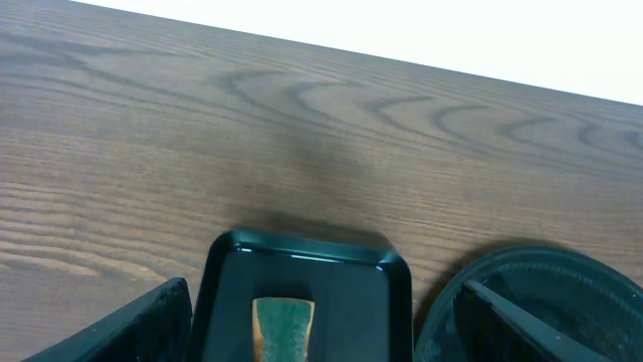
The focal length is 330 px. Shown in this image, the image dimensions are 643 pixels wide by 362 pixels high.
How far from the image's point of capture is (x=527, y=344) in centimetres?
6.4

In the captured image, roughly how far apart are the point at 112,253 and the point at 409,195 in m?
0.32

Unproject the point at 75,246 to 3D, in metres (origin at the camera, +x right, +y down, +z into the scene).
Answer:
(-0.235, 0.062, 0.306)

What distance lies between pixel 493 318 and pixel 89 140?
0.41m

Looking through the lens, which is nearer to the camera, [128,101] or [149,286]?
[149,286]

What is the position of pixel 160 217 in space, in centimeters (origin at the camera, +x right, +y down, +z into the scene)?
(-16.7, 3.7, 33.1)

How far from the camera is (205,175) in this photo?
360 mm

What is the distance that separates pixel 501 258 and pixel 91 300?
1.352 feet

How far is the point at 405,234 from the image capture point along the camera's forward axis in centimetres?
37.0

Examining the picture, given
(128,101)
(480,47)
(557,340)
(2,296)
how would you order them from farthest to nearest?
(480,47), (128,101), (2,296), (557,340)

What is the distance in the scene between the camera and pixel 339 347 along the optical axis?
0.30 meters

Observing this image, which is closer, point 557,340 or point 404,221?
point 557,340

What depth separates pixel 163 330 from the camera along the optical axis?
8.2cm

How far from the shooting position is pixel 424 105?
462mm

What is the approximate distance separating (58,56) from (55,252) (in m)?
0.25

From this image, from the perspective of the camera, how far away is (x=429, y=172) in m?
0.41

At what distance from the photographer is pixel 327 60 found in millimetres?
469
